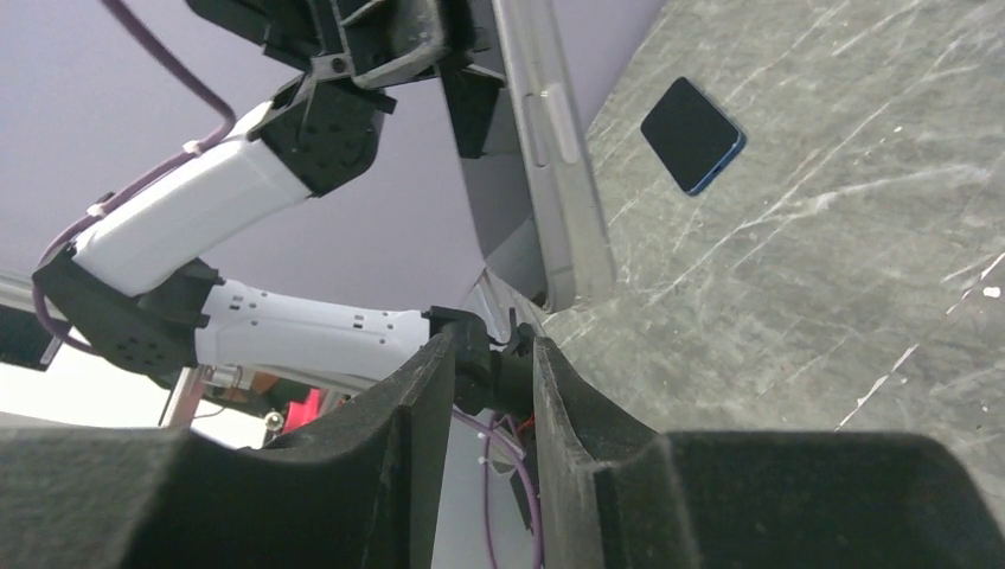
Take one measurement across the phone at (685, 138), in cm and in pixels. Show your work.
Actual span: about 7.0 cm
Edges: (663, 162), (716, 107)
Span in the image = sqrt((716 - 663)^2 + (162 - 107)^2) = 76 px
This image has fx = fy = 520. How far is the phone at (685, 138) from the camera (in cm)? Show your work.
Distance = focal length * actual span / span in the image = 520 * 7.0 / 76 = 47.9 cm
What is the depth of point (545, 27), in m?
0.12
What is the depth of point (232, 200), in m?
0.34
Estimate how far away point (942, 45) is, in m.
0.33
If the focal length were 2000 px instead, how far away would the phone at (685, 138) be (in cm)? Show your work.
Distance = focal length * actual span / span in the image = 2000 * 7.0 / 76 = 184.2 cm
